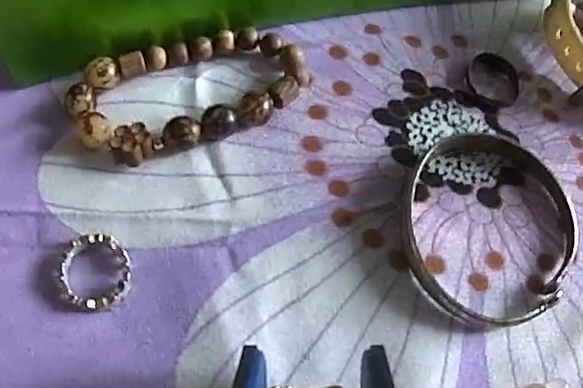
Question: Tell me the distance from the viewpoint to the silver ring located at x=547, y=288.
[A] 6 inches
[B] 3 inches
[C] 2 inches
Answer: [A]

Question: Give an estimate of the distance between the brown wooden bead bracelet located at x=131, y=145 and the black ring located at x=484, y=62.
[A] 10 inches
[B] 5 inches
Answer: [B]

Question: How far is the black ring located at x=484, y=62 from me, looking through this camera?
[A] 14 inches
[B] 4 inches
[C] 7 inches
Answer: [C]

